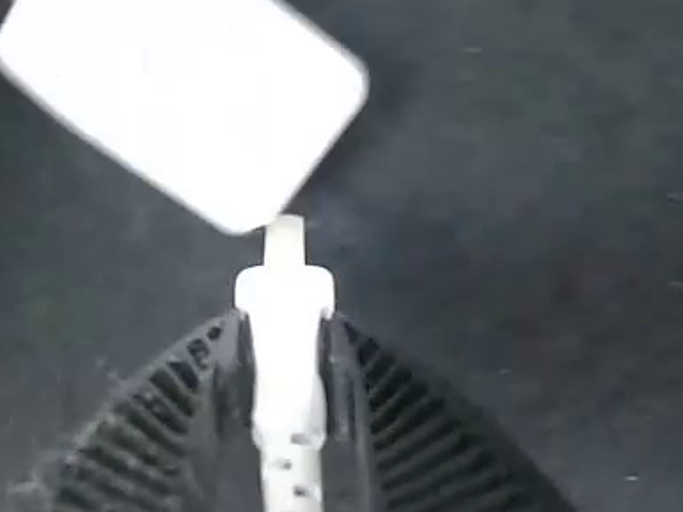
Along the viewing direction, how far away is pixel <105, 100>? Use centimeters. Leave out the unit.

12.5

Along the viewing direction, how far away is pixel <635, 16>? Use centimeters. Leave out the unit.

13.4

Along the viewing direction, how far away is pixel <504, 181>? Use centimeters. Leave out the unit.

14.7

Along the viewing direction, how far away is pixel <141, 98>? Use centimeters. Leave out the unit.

12.5

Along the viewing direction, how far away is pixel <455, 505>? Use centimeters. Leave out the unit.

8.9

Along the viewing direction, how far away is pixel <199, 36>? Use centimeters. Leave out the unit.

12.2

